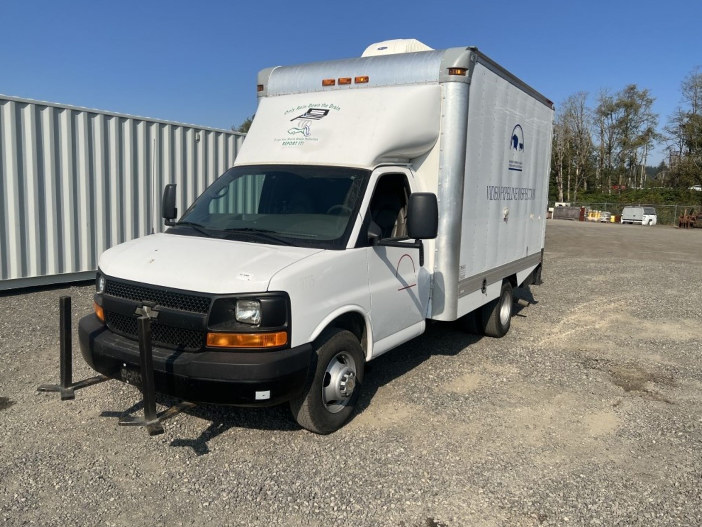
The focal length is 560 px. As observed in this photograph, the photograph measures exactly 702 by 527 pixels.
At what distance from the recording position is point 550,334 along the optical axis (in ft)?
26.4

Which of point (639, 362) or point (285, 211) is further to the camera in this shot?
point (639, 362)

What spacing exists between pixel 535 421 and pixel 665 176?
6999 cm

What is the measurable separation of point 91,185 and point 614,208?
53295 millimetres

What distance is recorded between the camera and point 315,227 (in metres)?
4.48

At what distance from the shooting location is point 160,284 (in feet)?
12.6

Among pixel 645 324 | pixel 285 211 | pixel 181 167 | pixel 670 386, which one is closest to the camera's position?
pixel 285 211

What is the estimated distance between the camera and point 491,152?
627 cm

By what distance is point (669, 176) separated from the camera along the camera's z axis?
60800mm

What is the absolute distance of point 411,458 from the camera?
411 cm

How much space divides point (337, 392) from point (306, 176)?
187 centimetres

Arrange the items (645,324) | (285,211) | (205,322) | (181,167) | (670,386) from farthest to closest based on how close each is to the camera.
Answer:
(181,167), (645,324), (670,386), (285,211), (205,322)

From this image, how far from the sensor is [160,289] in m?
3.83

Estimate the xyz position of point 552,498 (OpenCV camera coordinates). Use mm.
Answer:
(1324, 1548, 3672)

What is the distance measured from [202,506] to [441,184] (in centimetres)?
347

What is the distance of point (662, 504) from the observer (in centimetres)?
367

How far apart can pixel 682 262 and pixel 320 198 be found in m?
17.2

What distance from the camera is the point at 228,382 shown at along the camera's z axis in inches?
141

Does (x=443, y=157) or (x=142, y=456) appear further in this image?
(x=443, y=157)

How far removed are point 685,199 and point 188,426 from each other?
204ft

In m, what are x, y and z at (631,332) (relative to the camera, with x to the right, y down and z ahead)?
(4.17, 1.03, 8.32)

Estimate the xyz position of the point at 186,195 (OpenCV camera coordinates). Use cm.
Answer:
(-338, -140, 1140)

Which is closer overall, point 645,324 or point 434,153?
point 434,153
